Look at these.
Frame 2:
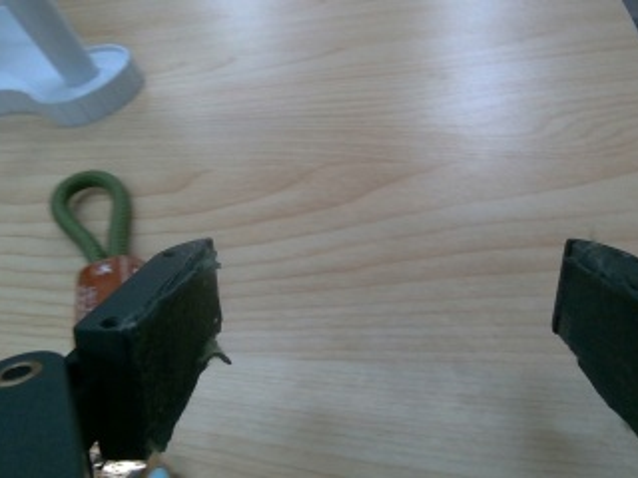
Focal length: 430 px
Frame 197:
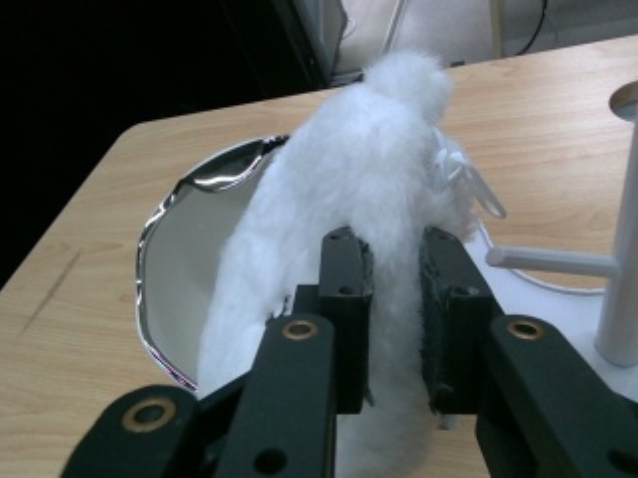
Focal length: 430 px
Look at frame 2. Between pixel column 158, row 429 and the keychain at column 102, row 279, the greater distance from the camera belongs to the keychain at column 102, row 279.
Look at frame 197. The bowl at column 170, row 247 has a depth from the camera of 227 mm.
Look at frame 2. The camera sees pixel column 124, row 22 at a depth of 329 mm.
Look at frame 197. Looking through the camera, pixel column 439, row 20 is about 1804 mm away.
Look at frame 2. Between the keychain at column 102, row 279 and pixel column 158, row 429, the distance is 99 mm.
